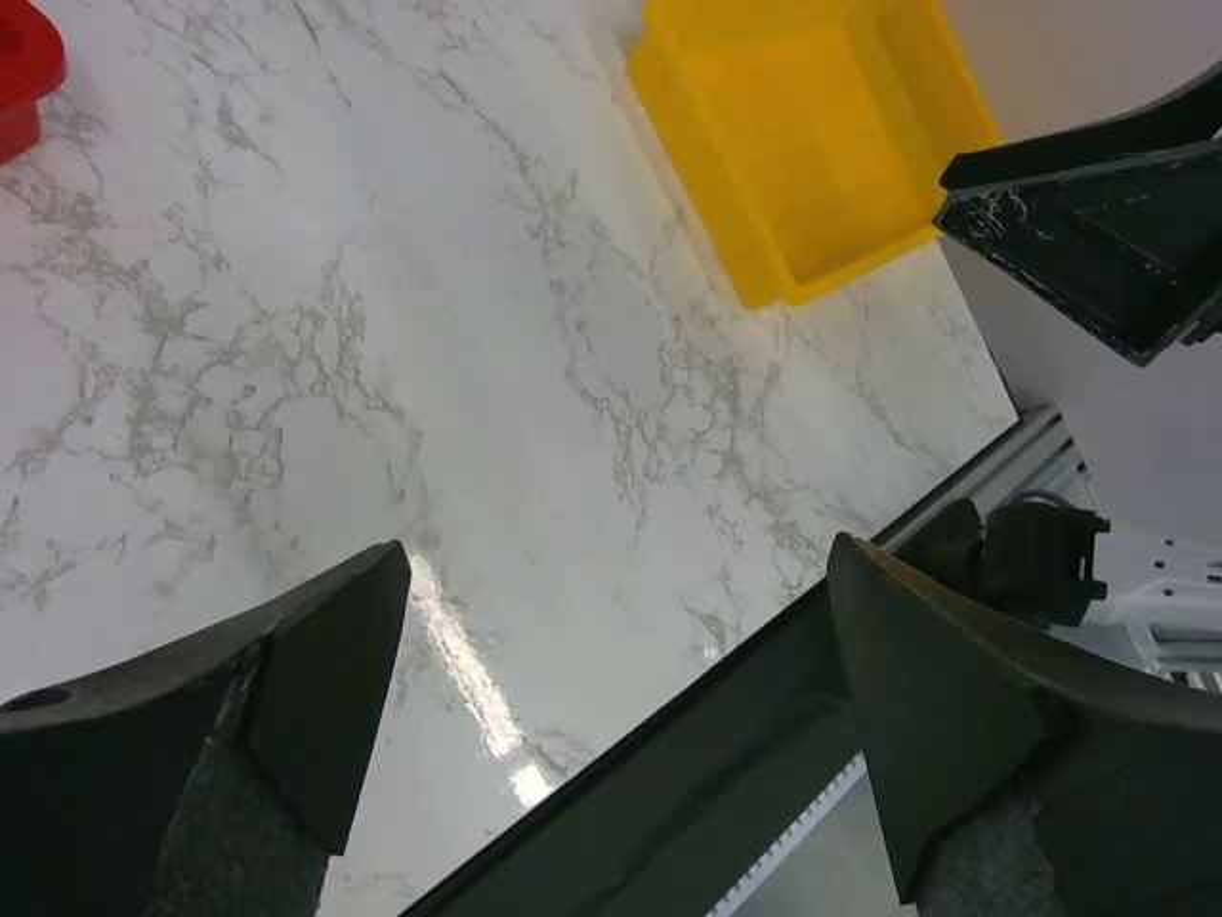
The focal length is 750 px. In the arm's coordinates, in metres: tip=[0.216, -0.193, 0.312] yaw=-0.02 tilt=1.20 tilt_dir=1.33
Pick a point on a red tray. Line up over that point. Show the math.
Red tray: at (44, 67)
Going straight down, the gripper lands at: (347, 626)
Gap right in the picture ≈ -0.159 m
Gap up in the picture ≈ 0.225 m
Picture right, in the arm's axes = (cos(yaw), sin(yaw)) = (cos(-0.02), sin(-0.02)) = (1.000, -0.020)
Picture up, in the arm's axes = (-sin(yaw), cos(yaw)) = (0.020, 1.000)
Move = gap right × picture right + gap up × picture up = -0.159 × (1.000, -0.020) + 0.225 × (0.020, 1.000) = (-0.154, 0.228) m
New position = tip + move = (0.216, -0.193) + (-0.154, 0.228) = (0.062, 0.035) m
Length of the move = √((-0.154)² + 0.228²) = 0.275 m
Already lined up (within 0.02 m)? 0.275 ≥ 0.02, so no
